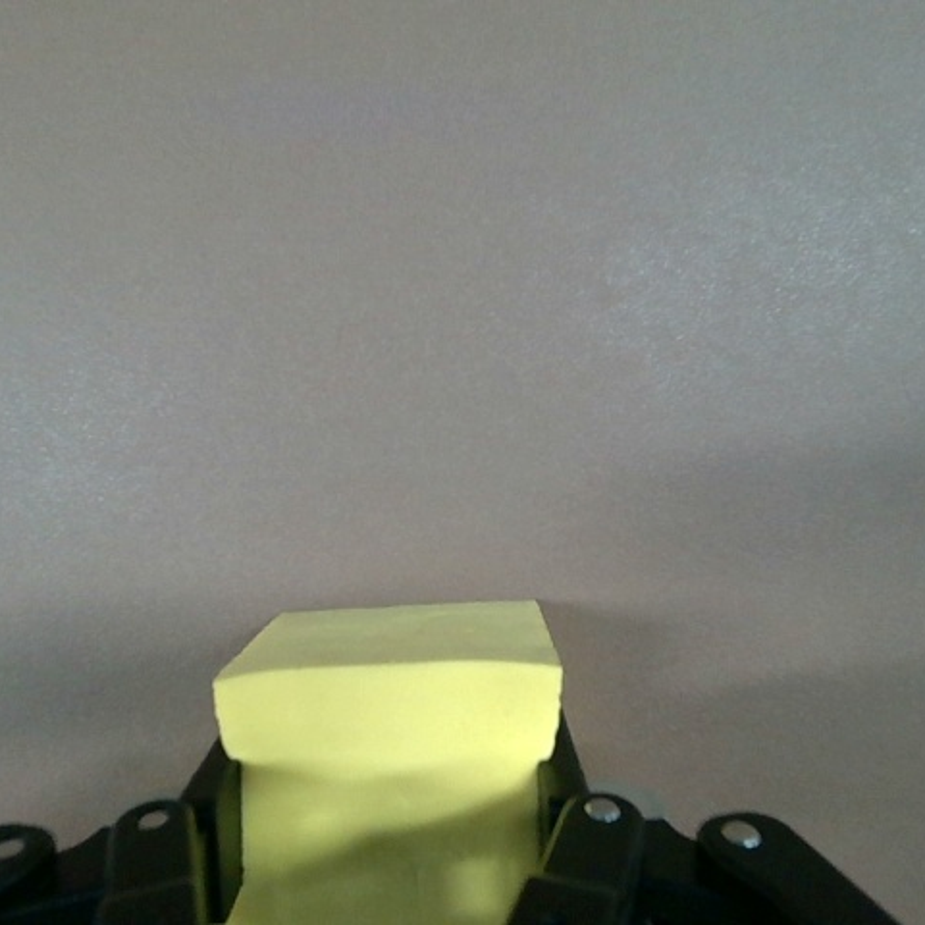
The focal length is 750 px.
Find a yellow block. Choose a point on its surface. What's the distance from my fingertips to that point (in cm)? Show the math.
Where the fingertips would meet: pixel (398, 737), depth: about 16.4 cm
Yellow block: pixel (390, 733), depth: about 12.9 cm
Ahead = object depth - fingertip depth = 12.9 - 16.4 = -3.5 cm
Right of the fingertips: about 0.1 cm
Down from the fingertips: about -1.3 cm
Straight-line distance = sqrt(ahead^2 + right^2 + down^2) = sqrt((-3.5)^2 + 0.1^2 + (-1.3)^2) = 3.7 cm
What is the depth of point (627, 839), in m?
0.106
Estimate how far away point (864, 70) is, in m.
0.182
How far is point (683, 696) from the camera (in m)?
0.186
